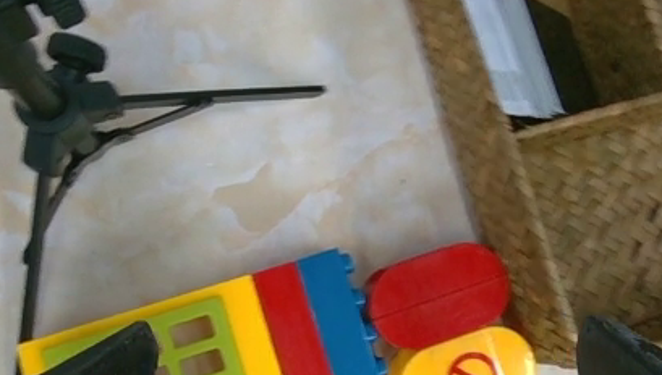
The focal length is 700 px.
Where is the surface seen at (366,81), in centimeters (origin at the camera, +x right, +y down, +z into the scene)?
(1.8, -5.1, 34.5)

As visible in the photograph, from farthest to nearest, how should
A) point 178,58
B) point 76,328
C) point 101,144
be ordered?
point 178,58, point 101,144, point 76,328

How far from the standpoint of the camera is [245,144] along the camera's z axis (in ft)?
1.093

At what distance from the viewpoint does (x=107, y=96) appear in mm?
264

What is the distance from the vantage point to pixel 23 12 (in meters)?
0.180

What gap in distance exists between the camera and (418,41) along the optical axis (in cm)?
35.1

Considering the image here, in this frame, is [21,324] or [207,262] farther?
[207,262]

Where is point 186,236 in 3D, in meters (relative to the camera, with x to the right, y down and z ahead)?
(-0.065, 0.023, 0.323)

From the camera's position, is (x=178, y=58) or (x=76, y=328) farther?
(x=178, y=58)

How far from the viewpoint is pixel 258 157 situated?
0.333m

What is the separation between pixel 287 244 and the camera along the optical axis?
0.327 metres

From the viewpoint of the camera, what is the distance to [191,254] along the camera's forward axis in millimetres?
322

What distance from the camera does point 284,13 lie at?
34.6 centimetres

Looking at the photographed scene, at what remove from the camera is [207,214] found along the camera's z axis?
0.326 metres

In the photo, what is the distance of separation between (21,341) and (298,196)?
134 millimetres

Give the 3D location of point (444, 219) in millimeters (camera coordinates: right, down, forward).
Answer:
(55, 16, 338)

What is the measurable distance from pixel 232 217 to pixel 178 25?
0.094 metres

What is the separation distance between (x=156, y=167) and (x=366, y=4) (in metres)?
0.129

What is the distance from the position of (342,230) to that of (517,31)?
0.118 meters

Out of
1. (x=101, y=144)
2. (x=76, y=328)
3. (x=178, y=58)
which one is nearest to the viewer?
(x=76, y=328)

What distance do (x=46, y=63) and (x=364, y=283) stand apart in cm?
17.1

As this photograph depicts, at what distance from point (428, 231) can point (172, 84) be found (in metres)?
0.138

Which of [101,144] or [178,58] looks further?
[178,58]
